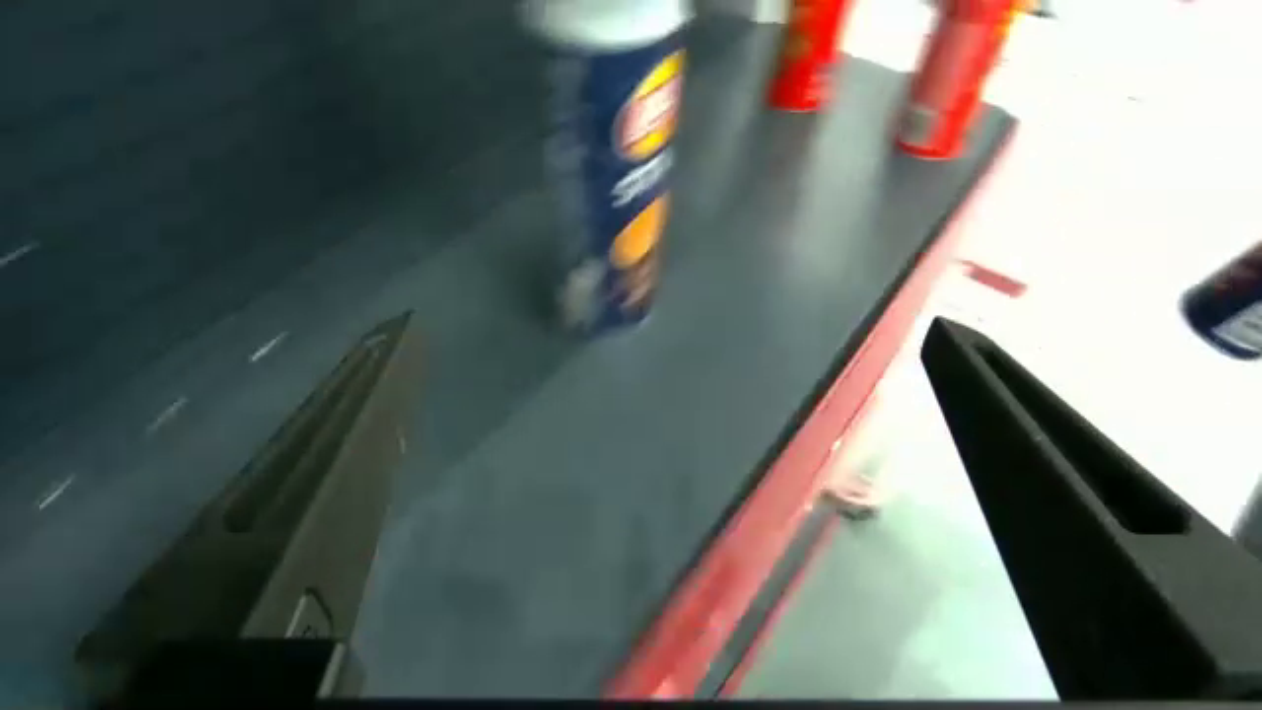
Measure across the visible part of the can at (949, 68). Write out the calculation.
Actual size ≈ 5.2 cm
Opposite edges: (920, 56), (982, 83)
Size in pixels = √((982 - 920)² + (83 - 56)²) = 68 px
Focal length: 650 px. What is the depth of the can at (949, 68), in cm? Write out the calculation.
Depth = focal length · actual size / size in pixels = 650 · 5.2 / 68 = 49.7 cm
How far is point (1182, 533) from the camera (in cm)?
8.1
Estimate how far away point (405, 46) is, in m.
0.386
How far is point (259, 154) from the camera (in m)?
0.348
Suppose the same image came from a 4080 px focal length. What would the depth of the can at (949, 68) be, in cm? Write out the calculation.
Depth = focal length · actual size / size in pixels = 4080 · 5.2 / 68 = 312.0 cm
